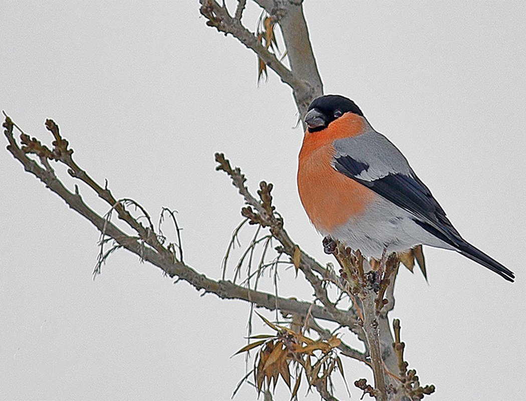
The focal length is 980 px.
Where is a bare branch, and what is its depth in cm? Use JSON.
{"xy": [150, 237], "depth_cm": 51.3}
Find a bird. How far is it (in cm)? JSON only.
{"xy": [369, 189], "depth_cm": 55.9}
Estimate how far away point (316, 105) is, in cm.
59.4
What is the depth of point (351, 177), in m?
0.57
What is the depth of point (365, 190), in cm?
55.8
